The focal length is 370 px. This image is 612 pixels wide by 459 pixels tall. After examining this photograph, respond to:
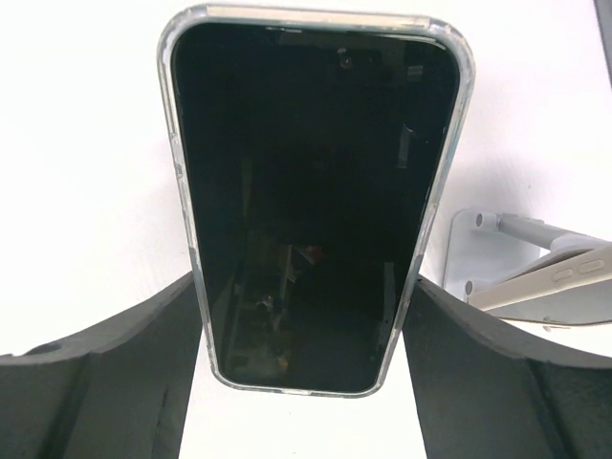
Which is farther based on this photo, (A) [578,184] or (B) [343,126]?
(A) [578,184]

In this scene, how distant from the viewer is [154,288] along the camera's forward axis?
267 millimetres

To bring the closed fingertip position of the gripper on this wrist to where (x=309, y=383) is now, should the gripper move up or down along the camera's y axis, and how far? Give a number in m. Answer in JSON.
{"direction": "down", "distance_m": 0.046}

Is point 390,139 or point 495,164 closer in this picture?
point 390,139

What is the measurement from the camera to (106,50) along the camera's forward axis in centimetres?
26.4

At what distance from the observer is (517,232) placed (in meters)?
0.231

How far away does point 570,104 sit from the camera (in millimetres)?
272

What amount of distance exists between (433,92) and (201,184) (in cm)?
6.5

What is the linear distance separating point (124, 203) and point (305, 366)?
188 millimetres

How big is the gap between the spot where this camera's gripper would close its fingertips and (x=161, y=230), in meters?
0.157

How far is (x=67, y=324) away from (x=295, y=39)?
10.71 inches

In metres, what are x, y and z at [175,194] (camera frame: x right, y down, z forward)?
(-0.094, -0.029, 0.266)

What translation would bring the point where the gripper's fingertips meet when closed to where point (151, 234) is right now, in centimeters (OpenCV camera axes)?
(-11.0, -1.8, 11.7)

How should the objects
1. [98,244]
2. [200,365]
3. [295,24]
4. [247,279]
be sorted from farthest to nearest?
[98,244] > [247,279] > [295,24] > [200,365]

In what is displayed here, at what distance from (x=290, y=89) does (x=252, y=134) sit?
15 millimetres

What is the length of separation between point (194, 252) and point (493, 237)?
22.9 cm

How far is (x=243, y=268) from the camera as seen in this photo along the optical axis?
12.3 centimetres

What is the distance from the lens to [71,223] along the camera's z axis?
0.265 metres

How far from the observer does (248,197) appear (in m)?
0.106

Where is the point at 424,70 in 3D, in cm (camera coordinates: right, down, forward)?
(2.7, -3.8, 8.7)

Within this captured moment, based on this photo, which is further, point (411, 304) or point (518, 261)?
point (518, 261)

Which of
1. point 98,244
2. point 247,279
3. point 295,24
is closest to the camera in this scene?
point 295,24

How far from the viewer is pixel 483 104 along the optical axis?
10.68 inches

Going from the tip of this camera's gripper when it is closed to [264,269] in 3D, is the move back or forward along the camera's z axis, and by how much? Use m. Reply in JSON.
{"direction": "back", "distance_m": 0.026}

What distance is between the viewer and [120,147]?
264mm

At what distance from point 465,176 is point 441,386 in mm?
267

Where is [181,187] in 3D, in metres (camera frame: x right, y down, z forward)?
(-0.035, -0.013, 0.105)
